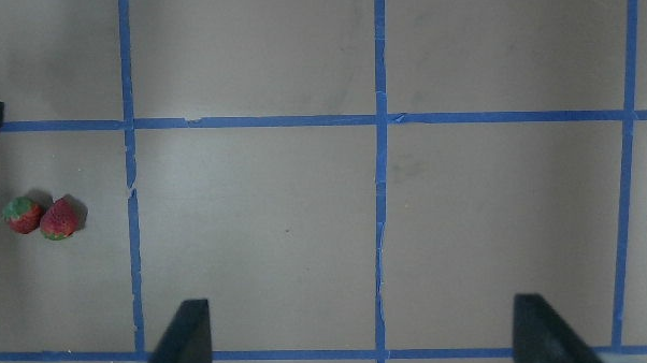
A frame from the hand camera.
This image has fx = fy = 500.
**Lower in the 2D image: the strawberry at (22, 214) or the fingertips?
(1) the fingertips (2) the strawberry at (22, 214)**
1

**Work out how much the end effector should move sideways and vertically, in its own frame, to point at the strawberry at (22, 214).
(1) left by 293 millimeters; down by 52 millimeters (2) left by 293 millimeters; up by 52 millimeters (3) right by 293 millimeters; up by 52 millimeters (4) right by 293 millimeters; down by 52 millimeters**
1

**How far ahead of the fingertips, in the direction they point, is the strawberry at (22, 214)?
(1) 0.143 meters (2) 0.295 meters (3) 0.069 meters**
2

